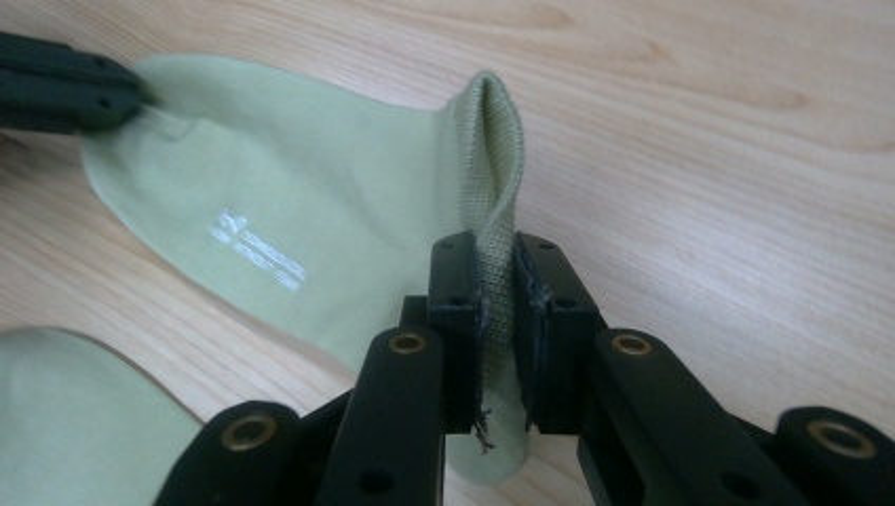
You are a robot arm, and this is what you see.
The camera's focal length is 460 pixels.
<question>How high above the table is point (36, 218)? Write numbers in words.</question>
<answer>Zero centimetres.</answer>
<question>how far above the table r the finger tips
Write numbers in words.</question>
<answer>Four centimetres.</answer>
